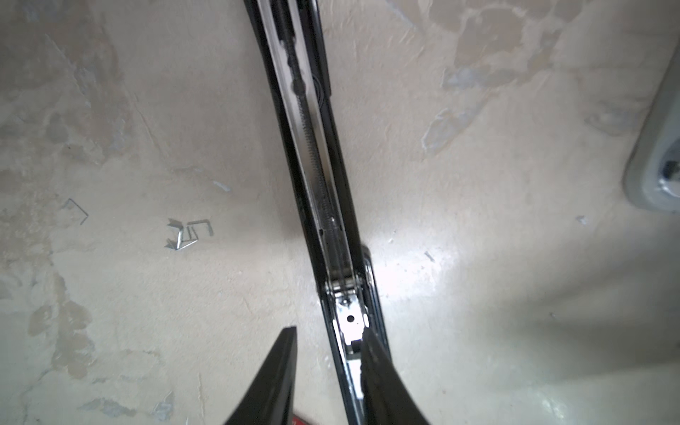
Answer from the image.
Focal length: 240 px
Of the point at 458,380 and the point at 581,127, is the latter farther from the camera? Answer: No
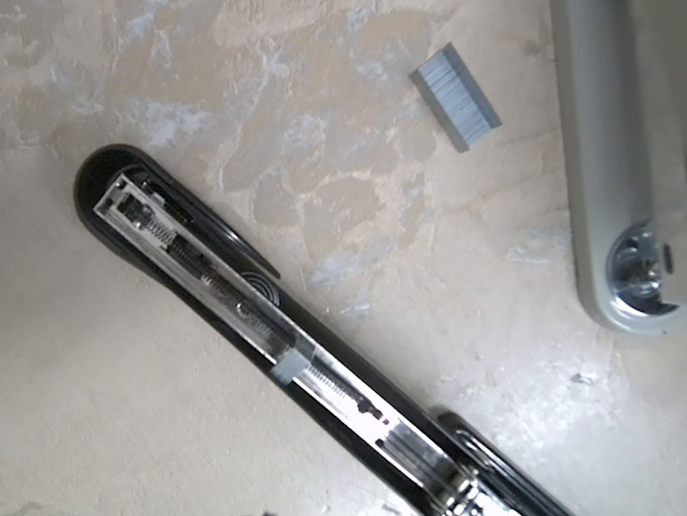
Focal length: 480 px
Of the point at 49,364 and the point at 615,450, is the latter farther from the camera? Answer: Yes
